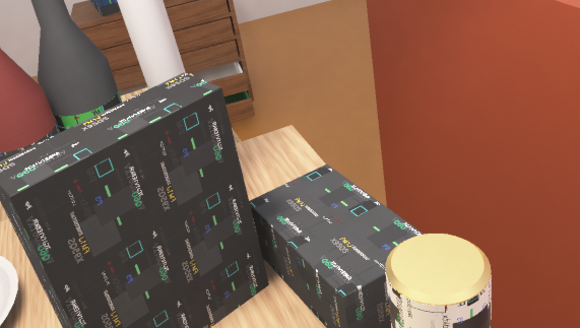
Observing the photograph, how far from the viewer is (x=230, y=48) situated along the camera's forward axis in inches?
85.82

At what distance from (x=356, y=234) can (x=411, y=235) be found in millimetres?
46

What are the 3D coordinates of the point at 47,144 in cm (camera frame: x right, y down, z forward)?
(-17.9, -1.4, 44.6)

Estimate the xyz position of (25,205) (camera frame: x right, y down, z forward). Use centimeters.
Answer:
(-17.5, 2.8, 40.3)

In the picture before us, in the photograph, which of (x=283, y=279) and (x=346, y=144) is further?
(x=346, y=144)

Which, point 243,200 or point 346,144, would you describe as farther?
point 346,144

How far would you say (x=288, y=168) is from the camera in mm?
758

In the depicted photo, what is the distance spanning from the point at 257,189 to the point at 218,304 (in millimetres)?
200

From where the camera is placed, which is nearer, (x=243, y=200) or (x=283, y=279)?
(x=243, y=200)

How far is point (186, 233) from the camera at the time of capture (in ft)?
1.65

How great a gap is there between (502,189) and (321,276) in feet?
1.72

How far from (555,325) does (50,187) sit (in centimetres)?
78.4

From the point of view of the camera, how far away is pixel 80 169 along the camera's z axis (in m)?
0.42

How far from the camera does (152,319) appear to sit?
51.1cm

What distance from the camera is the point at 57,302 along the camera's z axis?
0.46 metres

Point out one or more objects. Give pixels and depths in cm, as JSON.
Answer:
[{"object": "box", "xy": [137, 226], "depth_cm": 47.0}, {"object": "can", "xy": [440, 313], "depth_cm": 39.5}]

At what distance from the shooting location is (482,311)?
15.98 inches

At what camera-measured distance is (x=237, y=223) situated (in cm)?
54.0
